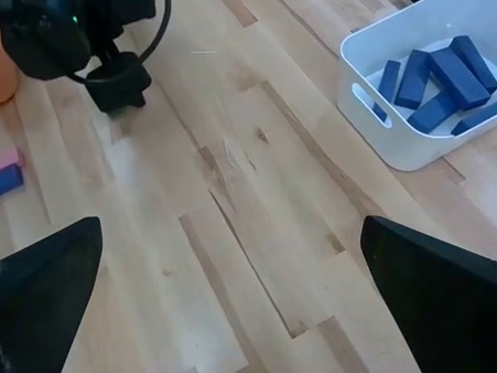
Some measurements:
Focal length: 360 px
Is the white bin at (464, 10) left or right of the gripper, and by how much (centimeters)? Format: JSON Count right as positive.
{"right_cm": 27.4}

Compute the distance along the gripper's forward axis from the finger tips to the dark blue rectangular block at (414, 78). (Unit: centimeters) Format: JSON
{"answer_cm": 31.2}

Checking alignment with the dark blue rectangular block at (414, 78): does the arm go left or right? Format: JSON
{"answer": "right"}

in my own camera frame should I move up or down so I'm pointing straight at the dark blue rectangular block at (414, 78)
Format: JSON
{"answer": "up"}

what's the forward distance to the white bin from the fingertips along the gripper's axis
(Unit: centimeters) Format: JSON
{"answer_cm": 33.4}

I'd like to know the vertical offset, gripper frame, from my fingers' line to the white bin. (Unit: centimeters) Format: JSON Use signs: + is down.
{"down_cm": -8.7}

